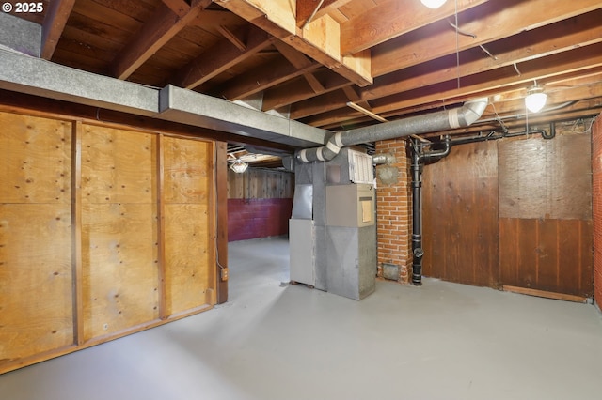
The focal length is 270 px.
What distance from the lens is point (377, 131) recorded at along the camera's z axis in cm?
298

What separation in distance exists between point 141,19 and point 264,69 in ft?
2.80

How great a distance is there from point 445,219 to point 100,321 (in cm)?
431

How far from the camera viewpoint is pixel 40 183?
2.12 metres

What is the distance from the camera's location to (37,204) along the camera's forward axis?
2.11 m

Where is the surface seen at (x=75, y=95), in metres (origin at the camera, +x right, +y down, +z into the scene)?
(-1.54, -0.72, 1.87)

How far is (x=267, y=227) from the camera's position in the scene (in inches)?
348

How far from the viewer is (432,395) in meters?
1.71

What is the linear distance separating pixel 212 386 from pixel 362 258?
2.13 meters

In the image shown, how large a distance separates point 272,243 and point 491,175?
560cm

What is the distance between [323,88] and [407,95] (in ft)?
3.04

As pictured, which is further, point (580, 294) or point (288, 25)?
point (580, 294)

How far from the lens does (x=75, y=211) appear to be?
2.23 metres

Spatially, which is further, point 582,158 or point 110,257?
point 582,158

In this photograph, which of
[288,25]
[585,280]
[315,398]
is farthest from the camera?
[585,280]

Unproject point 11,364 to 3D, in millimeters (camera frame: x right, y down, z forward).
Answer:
(-2110, 1204, 1987)

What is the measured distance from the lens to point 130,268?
257 centimetres

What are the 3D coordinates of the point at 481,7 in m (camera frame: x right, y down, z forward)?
(1.02, -1.09, 1.54)

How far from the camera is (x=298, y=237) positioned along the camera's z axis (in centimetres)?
393

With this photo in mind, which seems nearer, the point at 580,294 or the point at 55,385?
the point at 55,385

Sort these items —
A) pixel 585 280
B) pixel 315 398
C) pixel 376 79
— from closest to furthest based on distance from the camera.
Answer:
pixel 315 398, pixel 376 79, pixel 585 280

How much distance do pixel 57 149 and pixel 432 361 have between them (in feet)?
11.1

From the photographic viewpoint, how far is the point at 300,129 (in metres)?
3.10
